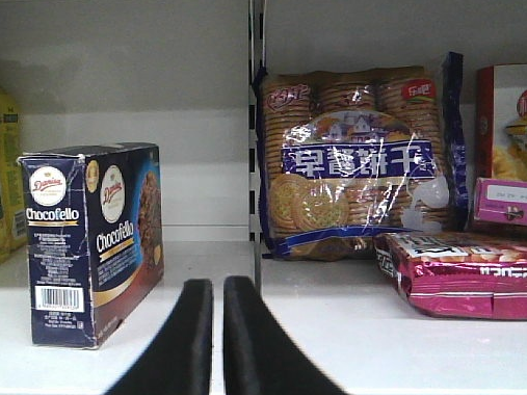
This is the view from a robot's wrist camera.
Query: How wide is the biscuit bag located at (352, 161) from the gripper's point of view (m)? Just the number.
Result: 0.173
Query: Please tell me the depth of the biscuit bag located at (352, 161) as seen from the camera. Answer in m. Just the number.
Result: 0.484
